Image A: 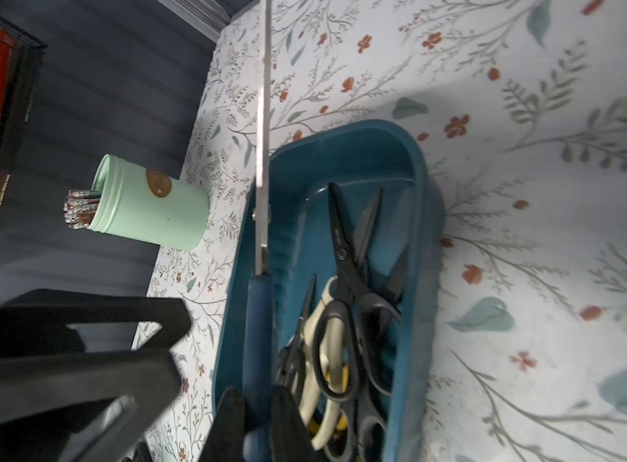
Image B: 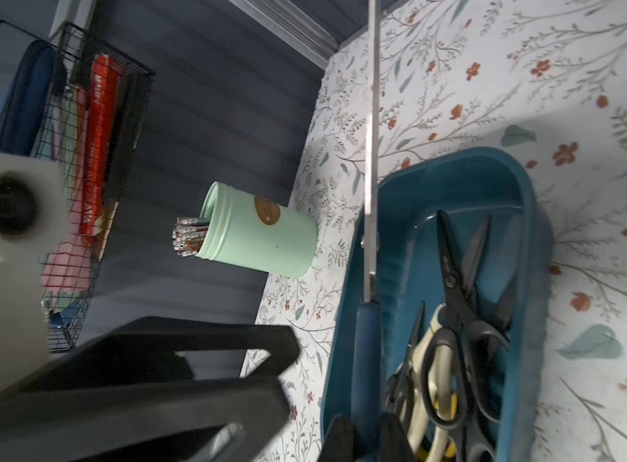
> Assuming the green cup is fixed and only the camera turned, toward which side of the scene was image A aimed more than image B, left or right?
Right
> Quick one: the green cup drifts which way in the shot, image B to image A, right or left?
Left
